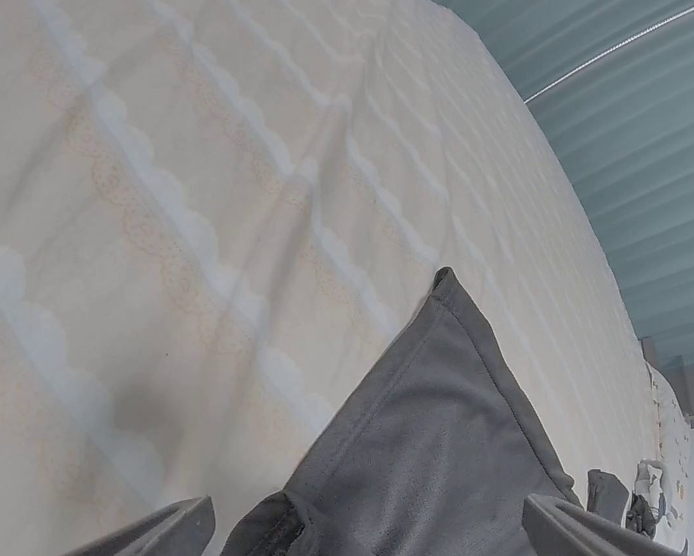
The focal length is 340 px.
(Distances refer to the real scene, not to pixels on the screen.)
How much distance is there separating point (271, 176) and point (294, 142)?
3.8 centimetres

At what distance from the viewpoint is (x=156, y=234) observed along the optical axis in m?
0.138

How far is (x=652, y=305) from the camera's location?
1287mm

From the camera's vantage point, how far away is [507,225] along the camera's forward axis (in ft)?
1.335

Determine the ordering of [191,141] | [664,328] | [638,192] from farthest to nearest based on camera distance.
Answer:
1. [664,328]
2. [638,192]
3. [191,141]

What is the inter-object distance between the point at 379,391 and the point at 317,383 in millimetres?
38

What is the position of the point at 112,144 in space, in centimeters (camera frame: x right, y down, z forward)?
(-10.9, -6.6, 13.8)

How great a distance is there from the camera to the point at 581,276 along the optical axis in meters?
0.629

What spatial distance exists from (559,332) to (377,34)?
45.2cm

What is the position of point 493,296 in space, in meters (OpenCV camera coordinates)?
(0.142, 0.015, 0.310)

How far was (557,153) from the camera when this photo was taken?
130.4 cm

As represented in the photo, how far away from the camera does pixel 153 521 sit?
2.45 inches

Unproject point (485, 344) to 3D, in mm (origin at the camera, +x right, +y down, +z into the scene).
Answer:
(108, 50, 246)

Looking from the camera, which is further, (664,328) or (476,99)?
(664,328)

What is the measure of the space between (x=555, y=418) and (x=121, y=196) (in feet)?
1.427

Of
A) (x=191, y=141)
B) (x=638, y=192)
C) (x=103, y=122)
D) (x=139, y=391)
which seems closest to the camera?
(x=139, y=391)

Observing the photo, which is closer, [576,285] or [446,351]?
[446,351]

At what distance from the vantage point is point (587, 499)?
32.5cm

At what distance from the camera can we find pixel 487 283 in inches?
12.30

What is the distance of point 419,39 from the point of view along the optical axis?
50.0cm

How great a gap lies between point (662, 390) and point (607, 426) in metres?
1.077

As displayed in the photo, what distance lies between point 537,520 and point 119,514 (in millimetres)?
136

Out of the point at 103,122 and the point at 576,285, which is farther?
the point at 576,285
